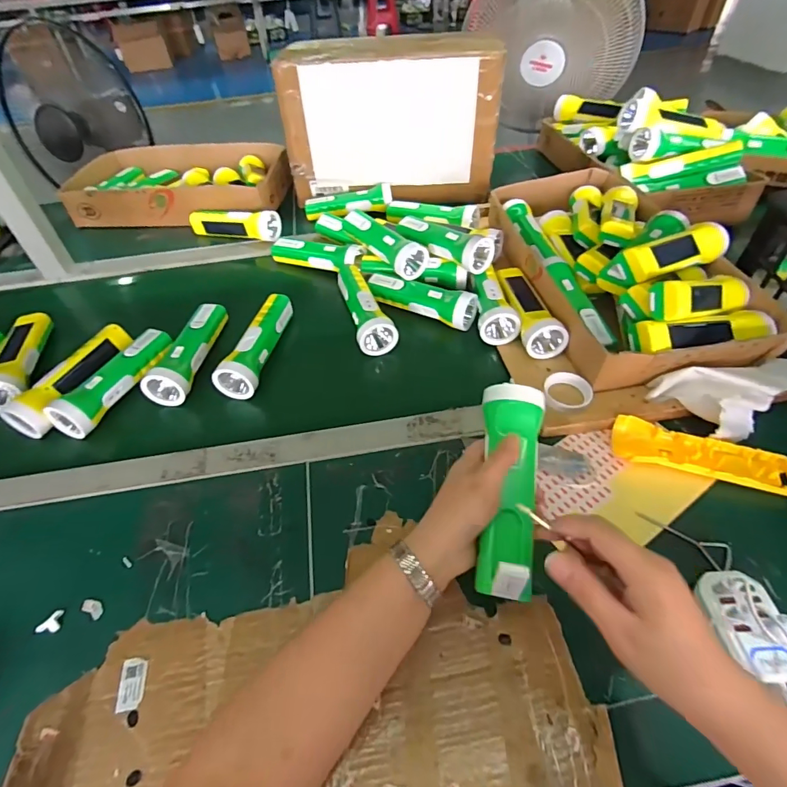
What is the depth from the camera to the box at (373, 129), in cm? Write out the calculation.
Opposite edges: (279, 115), (499, 115)
Physical span parallel to the image plane: about 41.9 cm
Apparent span = 499 - 279 = 220 px
Focal length: about 440 px
Depth = focal length * physical span / apparent span = 440 * 41.9 / 220 = 83.8 cm
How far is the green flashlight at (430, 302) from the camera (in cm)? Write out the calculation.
Opposite edges: (367, 279), (476, 315)
Physical span parallel to the image plane: about 16.9 cm
Apparent span = sqrt((476 - 367)^2 + (315 - 279)^2) = 115 px
Depth = focal length * physical span / apparent span = 440 * 16.9 / 115 = 64.7 cm
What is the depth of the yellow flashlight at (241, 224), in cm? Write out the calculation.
Opposite edges: (190, 226), (282, 226)
Physical span parallel to the image plane: about 17.1 cm
Apparent span = 282 - 190 = 92 px
Depth = focal length * physical span / apparent span = 440 * 17.1 / 92 = 81.8 cm
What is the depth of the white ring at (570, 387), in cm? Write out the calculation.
Opposite edges: (543, 391), (593, 391)
Physical span parallel to the image plane: about 5.9 cm
Apparent span = 593 - 543 = 50 px
Depth = focal length * physical span / apparent span = 440 * 5.9 / 50 = 51.9 cm
